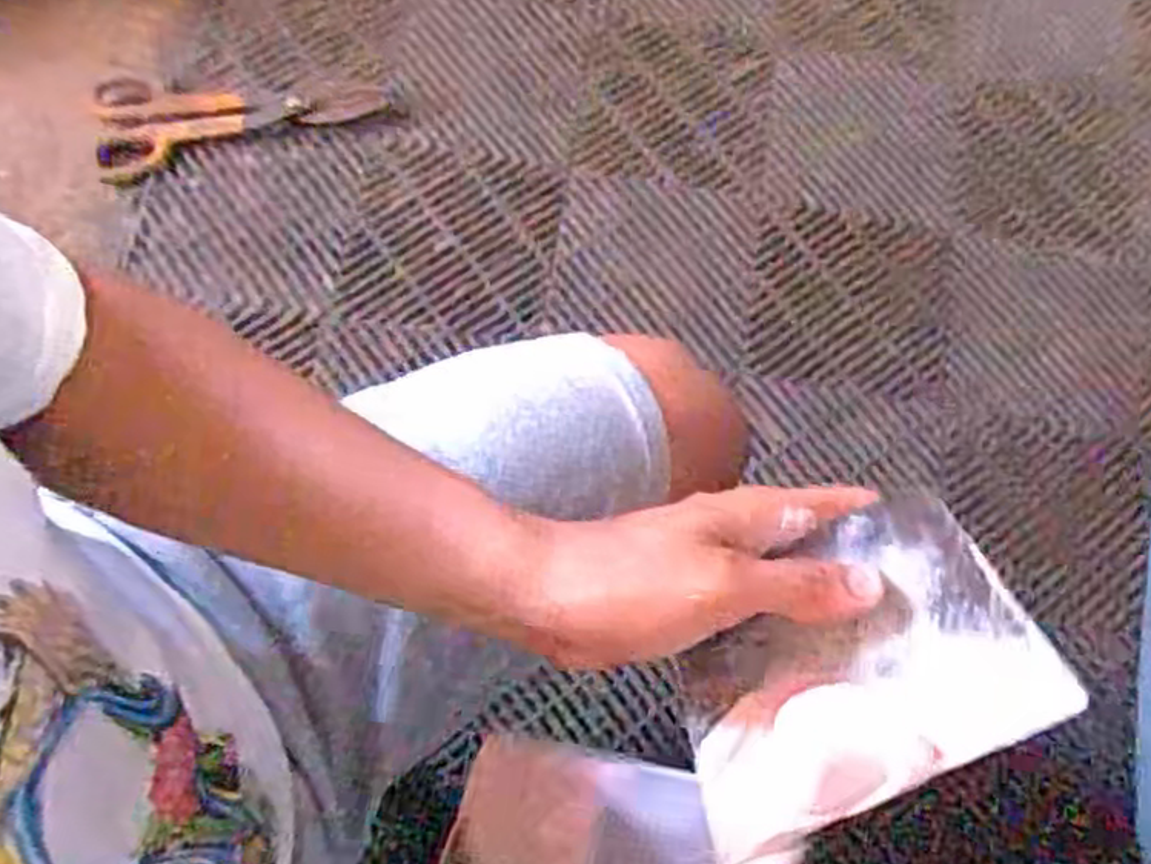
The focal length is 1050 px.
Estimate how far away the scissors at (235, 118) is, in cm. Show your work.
Edges: (96, 118), (397, 112)
Real span across the view ≈ 30.8 cm
Span in pixels = sqrt((397 - 96)^2 + (118 - 112)^2) = 301 px
Depth = focal length * real span / span in pixels = 1050 * 30.8 / 301 = 107.4 cm
